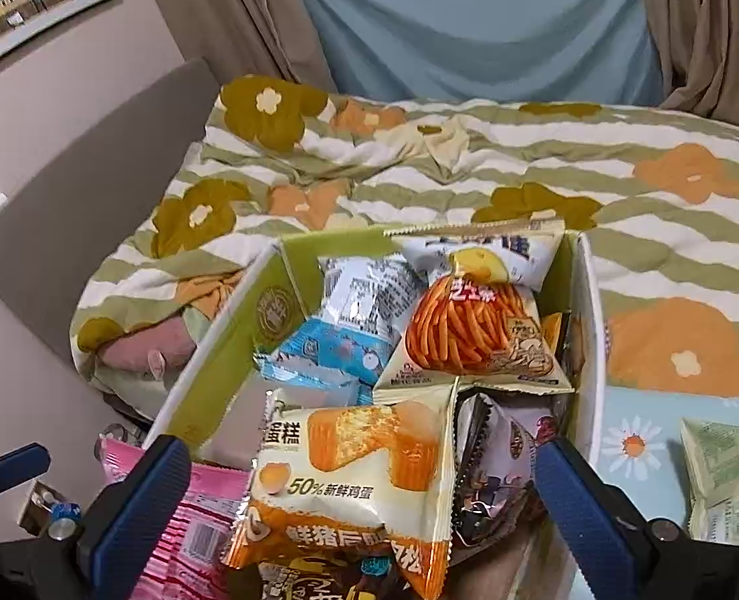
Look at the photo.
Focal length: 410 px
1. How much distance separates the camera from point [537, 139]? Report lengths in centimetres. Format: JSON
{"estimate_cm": 89.1}
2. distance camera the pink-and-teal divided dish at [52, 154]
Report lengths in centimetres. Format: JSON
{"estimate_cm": null}
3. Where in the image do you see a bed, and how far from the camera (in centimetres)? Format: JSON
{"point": [493, 190], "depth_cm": 81.2}
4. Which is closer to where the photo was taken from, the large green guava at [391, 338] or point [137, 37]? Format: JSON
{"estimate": null}
